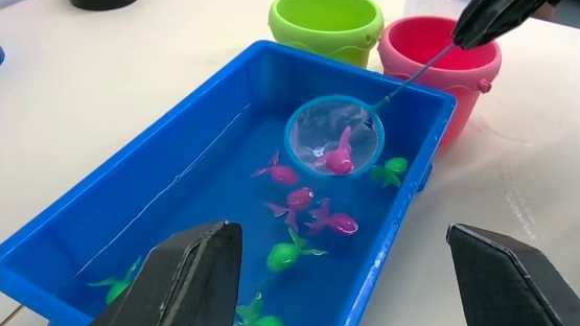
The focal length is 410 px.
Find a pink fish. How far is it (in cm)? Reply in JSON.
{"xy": [340, 223], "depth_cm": 32.4}
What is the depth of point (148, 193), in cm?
31.0
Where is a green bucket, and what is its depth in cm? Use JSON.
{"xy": [330, 22], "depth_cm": 47.9}
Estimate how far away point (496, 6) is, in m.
0.308
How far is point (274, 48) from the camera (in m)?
0.395
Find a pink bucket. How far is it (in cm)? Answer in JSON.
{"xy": [414, 40], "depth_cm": 43.6}
